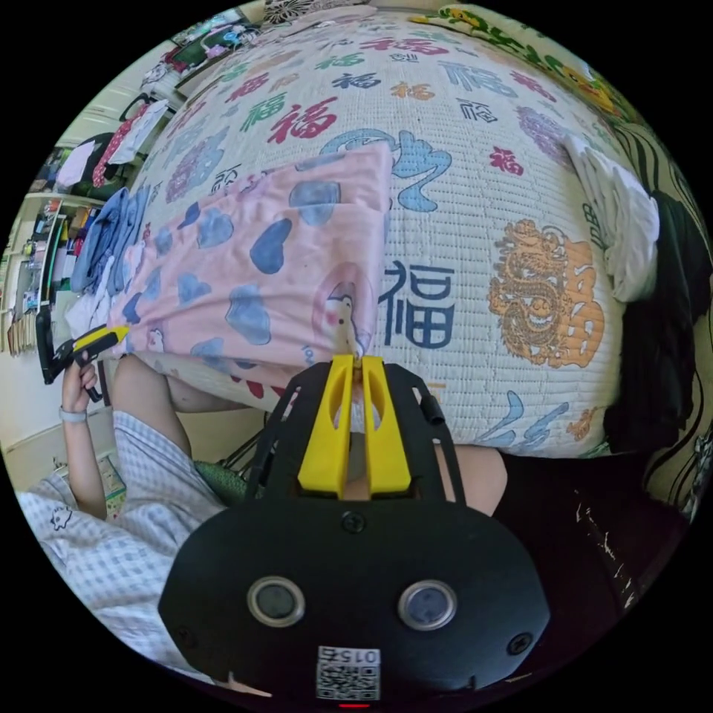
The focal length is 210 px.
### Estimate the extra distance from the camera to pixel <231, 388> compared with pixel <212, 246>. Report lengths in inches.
Subtracting the depth of pixel <212, 246> from that of pixel <231, 388> gives 2.0 inches.

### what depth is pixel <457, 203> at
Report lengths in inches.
Pixel <457, 203> is at a depth of 6.1 inches.

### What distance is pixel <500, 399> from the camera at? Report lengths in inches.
As far as I can tell, pixel <500, 399> is 6.8 inches from the camera.

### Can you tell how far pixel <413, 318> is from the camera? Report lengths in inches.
Pixel <413, 318> has a depth from the camera of 7.1 inches.

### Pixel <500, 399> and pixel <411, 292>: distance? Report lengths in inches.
A straight line from pixel <500, 399> to pixel <411, 292> would be 5.2 inches long.

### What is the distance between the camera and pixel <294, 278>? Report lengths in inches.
Pixel <294, 278> appears at a camera distance of 7.4 inches.

